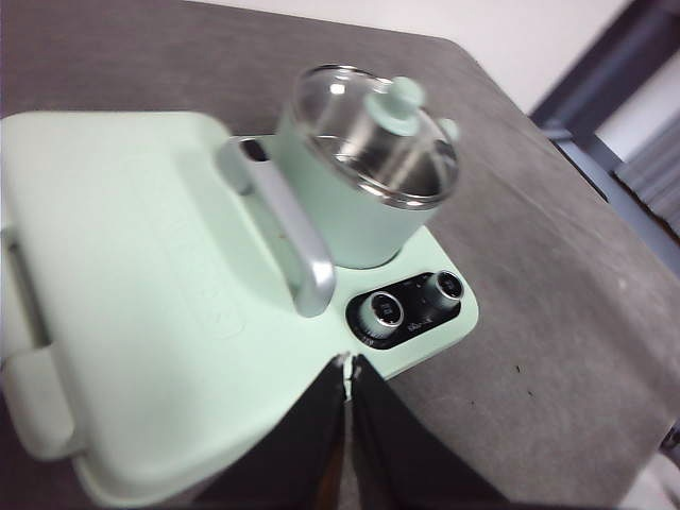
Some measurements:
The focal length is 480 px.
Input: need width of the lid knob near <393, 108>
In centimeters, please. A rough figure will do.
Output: About 4 cm, judging by the image.
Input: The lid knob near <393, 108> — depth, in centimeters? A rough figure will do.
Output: It's 37 cm away.
